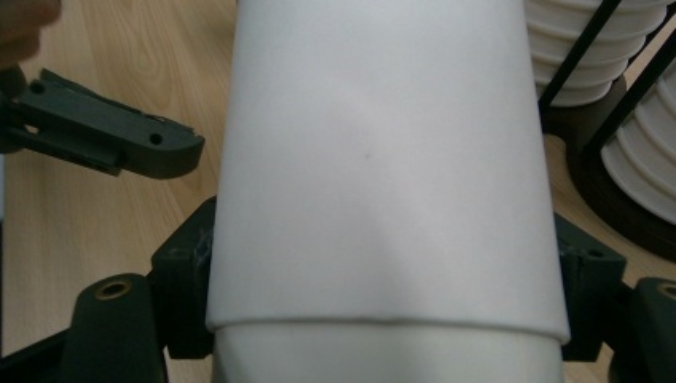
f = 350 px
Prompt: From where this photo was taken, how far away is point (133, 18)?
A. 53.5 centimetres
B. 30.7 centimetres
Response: B

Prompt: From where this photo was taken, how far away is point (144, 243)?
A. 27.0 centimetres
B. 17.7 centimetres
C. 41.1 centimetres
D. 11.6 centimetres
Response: B

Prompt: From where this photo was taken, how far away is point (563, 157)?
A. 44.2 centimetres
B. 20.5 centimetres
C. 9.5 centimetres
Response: B

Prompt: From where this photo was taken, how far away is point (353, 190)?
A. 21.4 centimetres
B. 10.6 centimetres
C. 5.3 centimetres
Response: C

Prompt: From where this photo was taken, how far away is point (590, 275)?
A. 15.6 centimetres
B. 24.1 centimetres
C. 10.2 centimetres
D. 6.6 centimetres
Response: D

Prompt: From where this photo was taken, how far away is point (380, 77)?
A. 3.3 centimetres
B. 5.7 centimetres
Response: B

